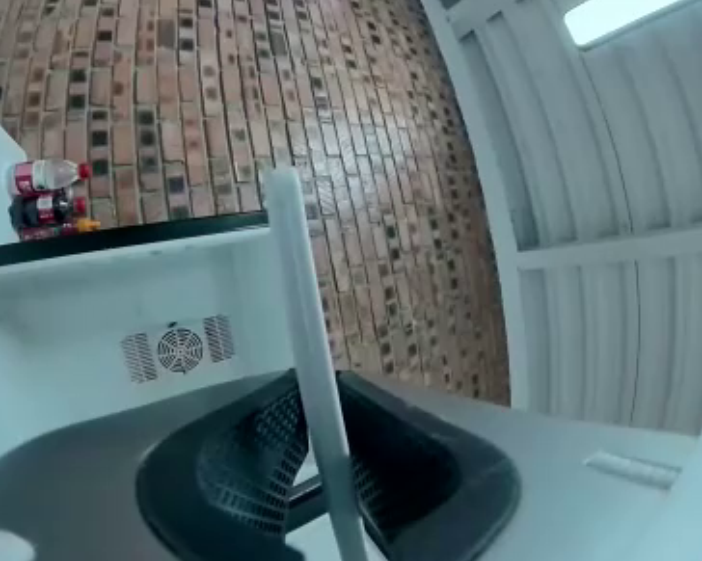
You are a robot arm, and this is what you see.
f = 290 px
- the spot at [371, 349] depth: 942 millimetres
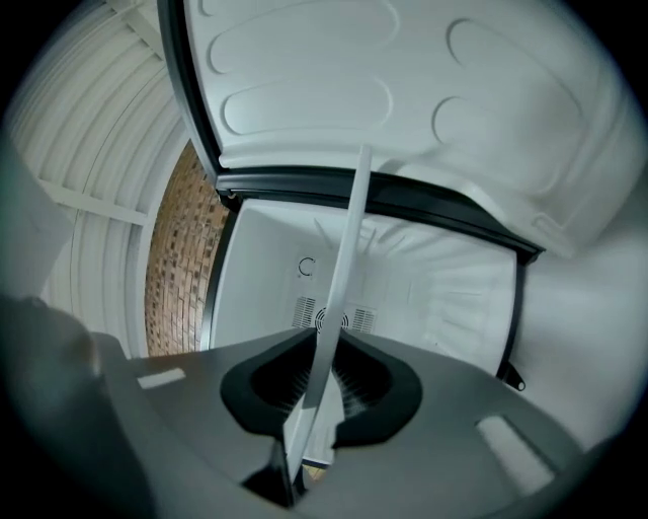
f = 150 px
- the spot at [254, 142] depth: 109 millimetres
